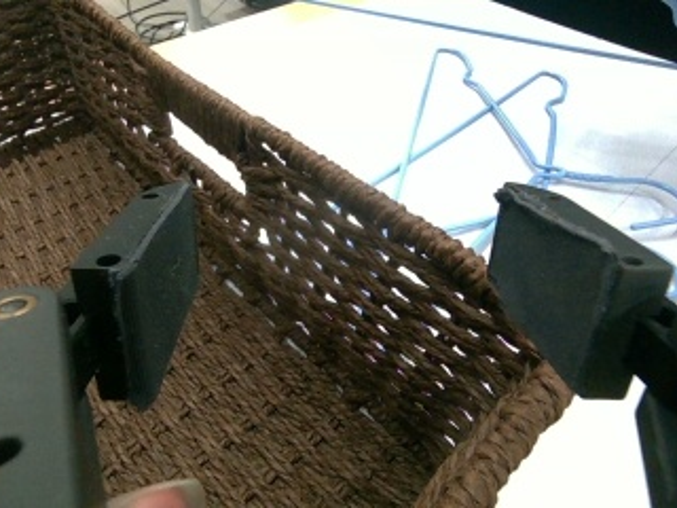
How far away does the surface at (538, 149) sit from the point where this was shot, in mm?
around 392 mm

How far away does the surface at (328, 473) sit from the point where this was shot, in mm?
around 201 mm

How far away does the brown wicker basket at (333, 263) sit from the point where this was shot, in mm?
around 188 mm

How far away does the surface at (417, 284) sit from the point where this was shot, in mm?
around 157 mm

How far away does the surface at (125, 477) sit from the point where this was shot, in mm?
around 193 mm

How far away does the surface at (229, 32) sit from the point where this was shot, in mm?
around 547 mm

